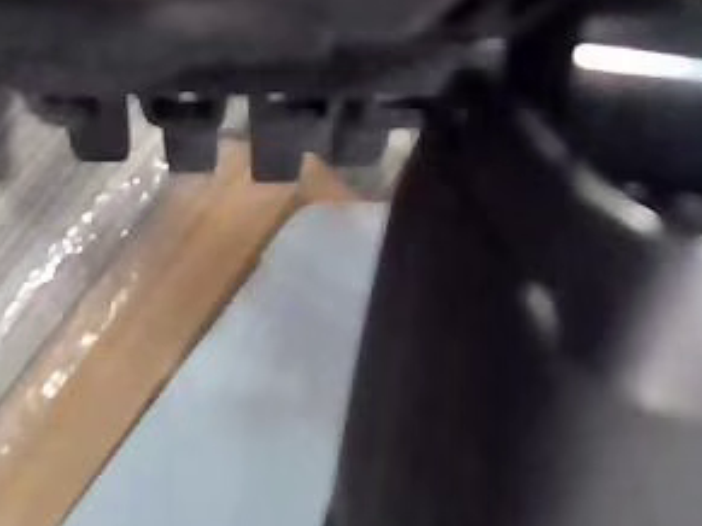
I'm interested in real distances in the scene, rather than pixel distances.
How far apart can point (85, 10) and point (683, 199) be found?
4.2 centimetres

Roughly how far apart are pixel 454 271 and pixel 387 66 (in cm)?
1.8

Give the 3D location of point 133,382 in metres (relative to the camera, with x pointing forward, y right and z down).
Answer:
(0.510, -0.155, 0.086)

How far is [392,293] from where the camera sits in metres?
0.07

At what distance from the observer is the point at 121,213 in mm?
641

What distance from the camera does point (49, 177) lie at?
62.7 centimetres

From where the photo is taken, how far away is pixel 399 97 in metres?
0.08

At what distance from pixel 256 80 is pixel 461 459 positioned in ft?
0.12

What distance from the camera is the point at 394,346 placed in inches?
2.61

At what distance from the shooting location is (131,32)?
0.05 metres

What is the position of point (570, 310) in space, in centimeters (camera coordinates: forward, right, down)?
(5.0, 1.4, 0.3)

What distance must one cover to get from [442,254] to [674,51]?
22mm

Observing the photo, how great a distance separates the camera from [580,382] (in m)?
0.05

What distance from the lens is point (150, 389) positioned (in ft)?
1.63

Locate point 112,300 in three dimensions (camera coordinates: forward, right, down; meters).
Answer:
(0.578, -0.196, 0.032)

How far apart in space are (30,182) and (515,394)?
25.35 inches

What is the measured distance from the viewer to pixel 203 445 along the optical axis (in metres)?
0.43
